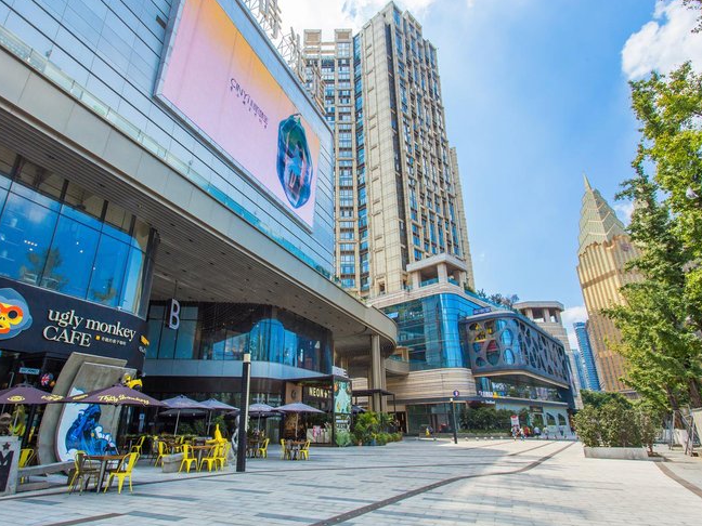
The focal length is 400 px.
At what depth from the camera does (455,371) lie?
187ft

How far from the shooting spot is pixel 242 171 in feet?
94.9

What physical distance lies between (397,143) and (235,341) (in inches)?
2410

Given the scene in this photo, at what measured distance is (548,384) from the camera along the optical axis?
2964 inches

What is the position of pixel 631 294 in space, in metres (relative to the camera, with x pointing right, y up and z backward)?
(16.17, -1.87, -24.77)

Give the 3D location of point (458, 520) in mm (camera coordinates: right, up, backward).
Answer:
(1748, -4243, -6765)

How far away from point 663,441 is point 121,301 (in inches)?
2063

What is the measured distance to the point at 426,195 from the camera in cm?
8134

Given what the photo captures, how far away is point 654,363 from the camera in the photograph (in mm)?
22058

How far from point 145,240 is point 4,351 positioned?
742 cm

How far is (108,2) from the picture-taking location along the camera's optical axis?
20177mm

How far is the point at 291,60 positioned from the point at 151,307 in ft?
101

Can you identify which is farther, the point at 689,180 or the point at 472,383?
the point at 472,383

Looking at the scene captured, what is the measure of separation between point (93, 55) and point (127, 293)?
12.0m

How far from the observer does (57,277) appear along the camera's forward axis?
46.2ft

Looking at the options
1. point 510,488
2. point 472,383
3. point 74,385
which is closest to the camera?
point 510,488

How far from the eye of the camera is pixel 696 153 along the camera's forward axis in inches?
609

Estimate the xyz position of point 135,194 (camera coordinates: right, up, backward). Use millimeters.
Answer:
(-8905, 2838, -15900)

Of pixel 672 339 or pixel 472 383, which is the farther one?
pixel 472 383

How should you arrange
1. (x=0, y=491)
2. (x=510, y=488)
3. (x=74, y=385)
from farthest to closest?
(x=74, y=385)
(x=510, y=488)
(x=0, y=491)

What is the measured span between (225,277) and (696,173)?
74.6ft

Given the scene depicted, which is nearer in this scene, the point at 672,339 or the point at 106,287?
the point at 106,287

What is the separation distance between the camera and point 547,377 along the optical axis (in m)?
69.9
